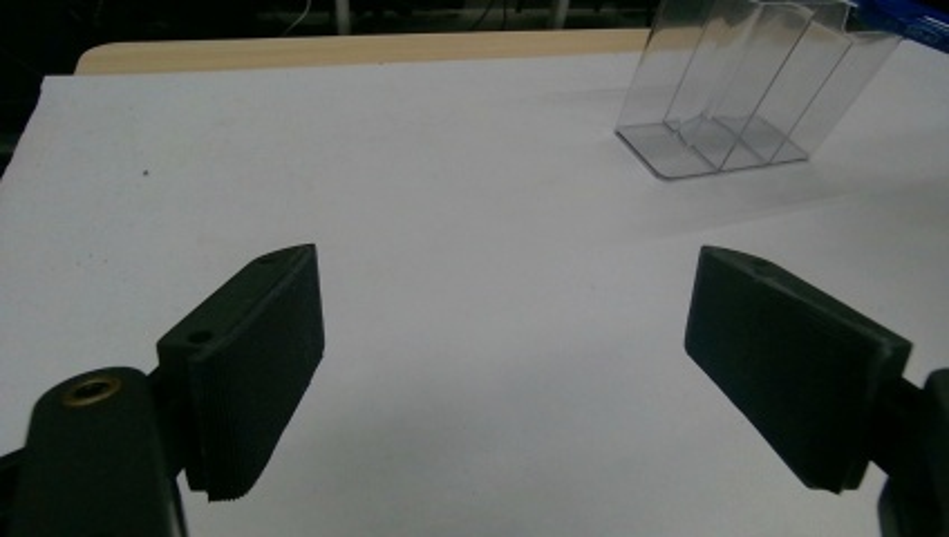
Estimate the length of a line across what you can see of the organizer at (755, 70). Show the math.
True size ~ 13.5 cm
Edge pixels: (630, 89), (860, 89)
Size in pixels = 860 - 630 = 230 px
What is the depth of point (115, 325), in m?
0.184
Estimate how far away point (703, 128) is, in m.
0.270
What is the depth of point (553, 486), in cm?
16.3
